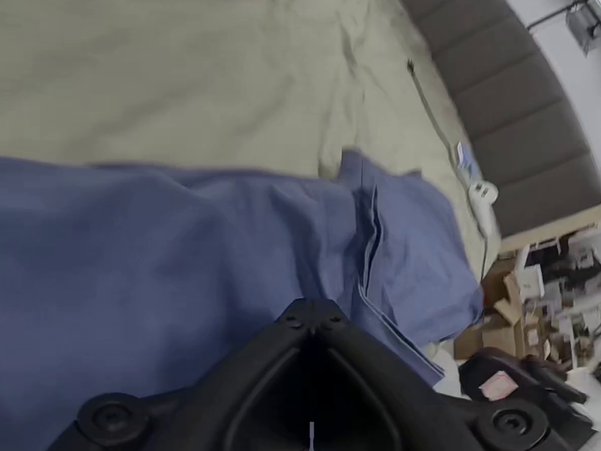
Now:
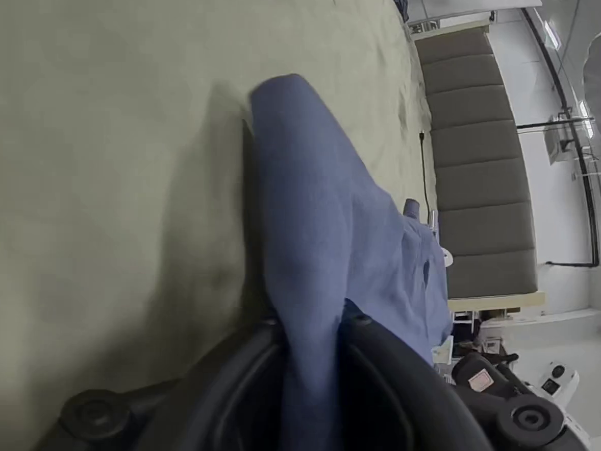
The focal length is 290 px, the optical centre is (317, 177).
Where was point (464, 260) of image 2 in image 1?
[518, 186]
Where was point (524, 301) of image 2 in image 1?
[595, 214]
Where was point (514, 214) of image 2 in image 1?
[555, 118]
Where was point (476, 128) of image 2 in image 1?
[480, 37]
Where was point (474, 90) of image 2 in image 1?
out of view
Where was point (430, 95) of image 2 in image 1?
[419, 22]
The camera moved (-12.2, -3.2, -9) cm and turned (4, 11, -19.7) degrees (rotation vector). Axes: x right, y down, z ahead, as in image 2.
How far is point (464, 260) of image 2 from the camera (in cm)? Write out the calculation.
Same point in image 1: (518, 186)
Lens distortion: too large to triangulate
Depth by eye: about 89.3 cm
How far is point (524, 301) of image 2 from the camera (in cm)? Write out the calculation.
Same point in image 1: (595, 214)
Lens distortion: too large to triangulate
Depth by eye: about 76.3 cm
